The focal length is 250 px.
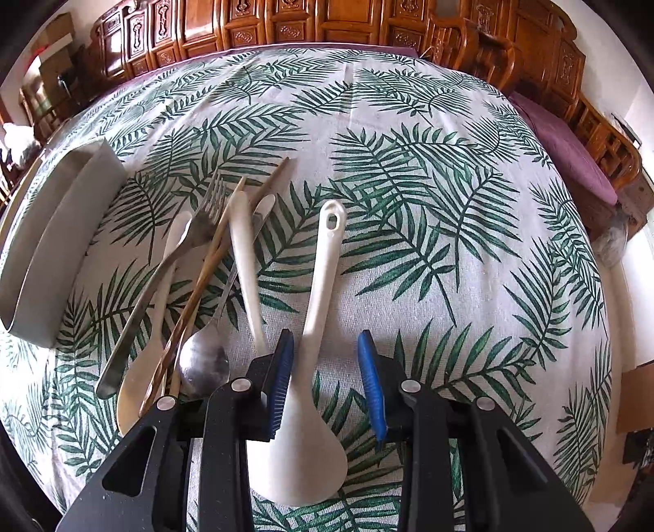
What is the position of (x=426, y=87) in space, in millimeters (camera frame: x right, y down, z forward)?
(145, -273, 267)

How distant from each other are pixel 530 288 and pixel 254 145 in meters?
0.253

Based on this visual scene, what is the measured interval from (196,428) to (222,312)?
7.8 centimetres

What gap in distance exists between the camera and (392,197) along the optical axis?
0.556ft

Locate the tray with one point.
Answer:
(61,237)

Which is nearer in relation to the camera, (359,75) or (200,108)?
(200,108)

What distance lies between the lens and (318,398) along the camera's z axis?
0.380 ft

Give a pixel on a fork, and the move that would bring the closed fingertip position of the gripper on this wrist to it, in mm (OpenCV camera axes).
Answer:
(164, 270), offset (-104, -40, 8)

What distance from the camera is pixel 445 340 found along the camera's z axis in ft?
0.418

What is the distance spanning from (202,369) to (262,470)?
59mm

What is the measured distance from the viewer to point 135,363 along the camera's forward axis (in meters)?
0.111

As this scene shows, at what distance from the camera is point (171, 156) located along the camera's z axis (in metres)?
0.197

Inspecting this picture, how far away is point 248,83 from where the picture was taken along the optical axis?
0.264 m

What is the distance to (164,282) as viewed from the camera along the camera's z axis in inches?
5.39

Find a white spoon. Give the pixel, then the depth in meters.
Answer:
(245, 254), 0.133 meters

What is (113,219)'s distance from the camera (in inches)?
6.51

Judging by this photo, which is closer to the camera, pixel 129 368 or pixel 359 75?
pixel 129 368

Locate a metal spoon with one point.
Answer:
[204, 364]

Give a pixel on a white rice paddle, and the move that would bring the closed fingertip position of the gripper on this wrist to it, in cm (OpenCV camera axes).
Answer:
[323, 278], offset (-0.2, -3.5, 0.8)

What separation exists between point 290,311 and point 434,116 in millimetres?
265

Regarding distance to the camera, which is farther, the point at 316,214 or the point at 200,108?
the point at 200,108

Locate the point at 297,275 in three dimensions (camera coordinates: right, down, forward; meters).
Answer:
(-0.016, 0.000, 0.143)
